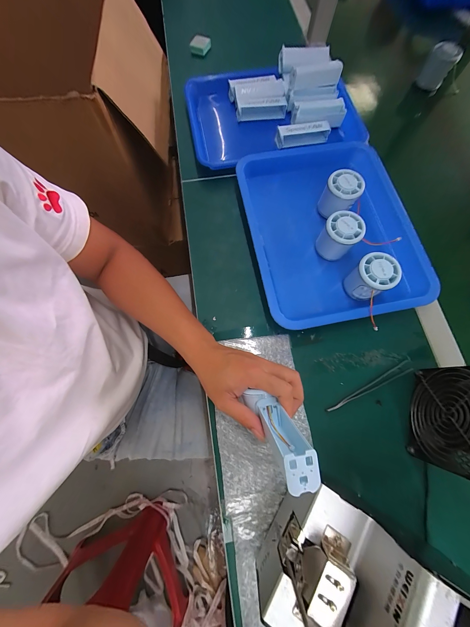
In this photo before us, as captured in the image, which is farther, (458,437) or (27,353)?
(458,437)

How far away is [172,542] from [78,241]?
108.3 centimetres

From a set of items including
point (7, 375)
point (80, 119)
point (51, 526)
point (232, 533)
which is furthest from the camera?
point (51, 526)

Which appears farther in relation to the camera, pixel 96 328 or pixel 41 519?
pixel 41 519

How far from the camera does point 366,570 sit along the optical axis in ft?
0.676

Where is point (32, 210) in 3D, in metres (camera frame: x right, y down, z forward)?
(-0.200, -0.101, 0.224)

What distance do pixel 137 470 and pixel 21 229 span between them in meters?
1.048

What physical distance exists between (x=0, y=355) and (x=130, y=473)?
3.233ft

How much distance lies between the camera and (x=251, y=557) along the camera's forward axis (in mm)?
270

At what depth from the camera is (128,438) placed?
43.6cm

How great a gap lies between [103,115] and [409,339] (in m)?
0.615

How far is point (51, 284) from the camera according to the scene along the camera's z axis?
0.799 feet

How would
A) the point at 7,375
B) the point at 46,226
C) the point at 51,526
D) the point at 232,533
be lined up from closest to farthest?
the point at 7,375 → the point at 46,226 → the point at 232,533 → the point at 51,526

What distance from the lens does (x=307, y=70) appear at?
44.6 cm

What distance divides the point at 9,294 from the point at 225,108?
2.036 feet

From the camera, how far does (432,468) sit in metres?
0.298

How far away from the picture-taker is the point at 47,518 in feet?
2.843

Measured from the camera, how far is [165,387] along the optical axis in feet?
1.567

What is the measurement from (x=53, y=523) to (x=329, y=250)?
51.96 inches

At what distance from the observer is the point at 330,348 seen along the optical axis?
1.142ft

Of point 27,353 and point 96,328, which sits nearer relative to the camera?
point 27,353

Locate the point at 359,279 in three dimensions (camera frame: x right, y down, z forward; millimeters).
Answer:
(182, -50, 334)

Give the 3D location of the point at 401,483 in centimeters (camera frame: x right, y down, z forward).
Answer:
(21.3, 21.7, 29.1)
